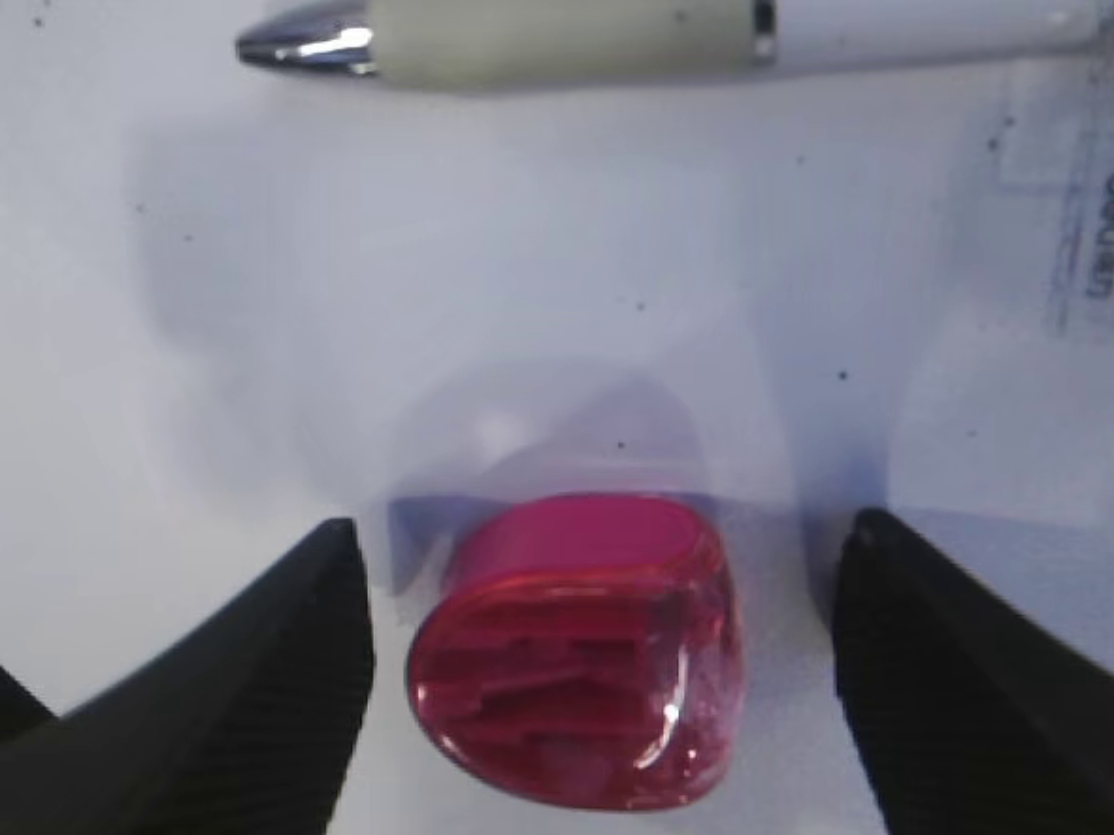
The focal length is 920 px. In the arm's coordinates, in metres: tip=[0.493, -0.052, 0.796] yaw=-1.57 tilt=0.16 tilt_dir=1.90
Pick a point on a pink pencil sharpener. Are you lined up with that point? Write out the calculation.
Pink pencil sharpener: at (577, 658)
Spot straight below the gripper: (597, 540)
Error right in the picture ~ -0.001 m
Error up in the picture ~ -0.006 m
Picture right, in the arm's axes = (cos(yaw), sin(yaw)) = (cos(-1.57), sin(-1.57)) = (0.001, -1.000)
Picture up, in the arm's axes = (-sin(yaw), cos(yaw)) = (1.000, 0.001)
Move = error right * picture right + error up * picture up = -0.001 * (0.001, -1.000) + (-0.006) * (1.000, 0.001) = (-0.006, 0.001) m
Goal = tip + move = (0.493, -0.052) + (-0.006, 0.001) = (0.487, -0.051) m
Distance to move = sqrt((-0.006)**2 + 0.001**2) = 0.006 m
Lined up (within 0.02 m)? 0.006 < 0.02, so yes
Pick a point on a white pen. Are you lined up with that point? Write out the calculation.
White pen: at (717, 16)
Spot straight below the gripper: (597, 540)
Error right in the picture ~ 0.011 m
Error up in the picture ~ 0.065 m
Picture right, in the arm's axes = (cos(yaw), sin(yaw)) = (cos(-1.57), sin(-1.57)) = (0.001, -1.000)
Picture up, in the arm's axes = (-sin(yaw), cos(yaw)) = (1.000, 0.001)
Move = error right * picture right + error up * picture up = 0.011 * (0.001, -1.000) + 0.065 * (1.000, 0.001) = (0.065, -0.011) m
Goal = tip + move = (0.493, -0.052) + (0.065, -0.011) = (0.558, -0.063) m
Distance to move = sqrt(0.065**2 + (-0.011)**2) = 0.066 m
Lined up (within 0.02 m)? 0.066 >= 0.02, so no
